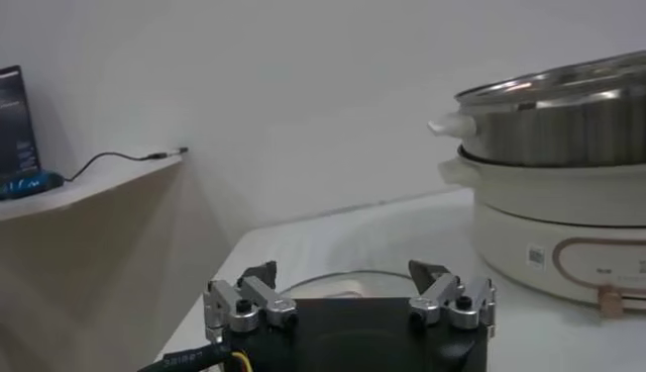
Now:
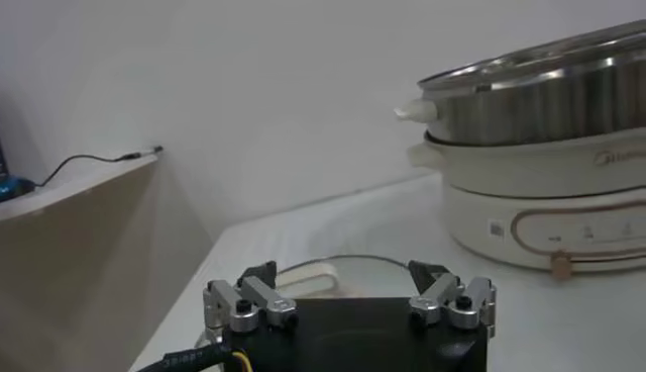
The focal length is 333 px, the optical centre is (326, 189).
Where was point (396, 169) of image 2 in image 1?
[421, 183]
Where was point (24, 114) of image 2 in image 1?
[59, 111]
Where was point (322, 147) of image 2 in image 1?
[347, 156]
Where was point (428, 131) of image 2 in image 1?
[462, 147]
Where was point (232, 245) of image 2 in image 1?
[251, 251]
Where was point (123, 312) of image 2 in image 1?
[139, 310]
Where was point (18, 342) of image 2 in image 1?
[38, 331]
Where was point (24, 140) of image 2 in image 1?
[58, 135]
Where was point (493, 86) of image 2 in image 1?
[538, 104]
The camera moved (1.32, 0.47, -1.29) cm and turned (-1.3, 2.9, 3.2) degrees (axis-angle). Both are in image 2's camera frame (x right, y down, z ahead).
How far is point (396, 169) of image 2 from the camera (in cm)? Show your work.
Match in image 1: (421, 183)
Lens distortion: small
Corrected for the turn = (421, 183) rotated by (1.3, -2.9, -3.2) degrees = (402, 171)
Parallax in x = 402 - 396 = 6 px, too small to triangulate
Estimated depth ≈ 74.9 cm
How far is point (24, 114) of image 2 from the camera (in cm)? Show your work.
Match in image 1: (59, 111)
Lens distortion: small
Corrected for the turn = (59, 111) rotated by (1.3, -2.9, -3.2) degrees = (24, 116)
Parallax in y = 116 - 114 = 2 px, too small to triangulate
Estimated depth ≈ 70.8 cm
